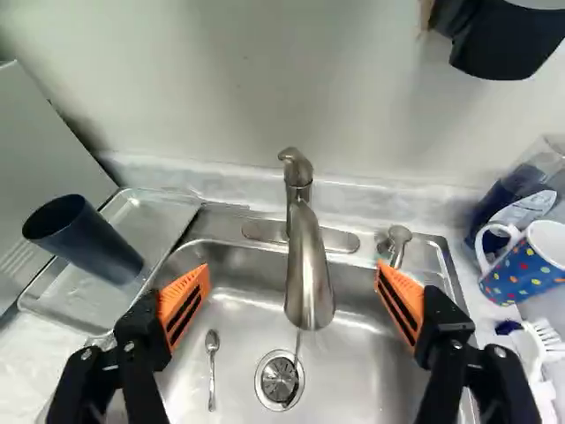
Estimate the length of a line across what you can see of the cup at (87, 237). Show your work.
Actual size ≈ 8.8 cm
Edge pixels: (73, 264), (101, 213)
Size in pixels = √((101 − 73)² + (264 − 213)²) = 58 px
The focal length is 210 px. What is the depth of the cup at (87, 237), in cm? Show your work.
Distance from the camera = focal length × actual size / size in pixels = 210 × 8.8 / 58 = 31.9 cm
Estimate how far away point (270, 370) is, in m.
0.481
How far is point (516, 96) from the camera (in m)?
0.285
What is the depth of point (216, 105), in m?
0.385
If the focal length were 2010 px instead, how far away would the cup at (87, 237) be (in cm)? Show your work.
Distance from the camera = focal length × actual size / size in pixels = 2010 × 8.8 / 58 = 305.0 cm
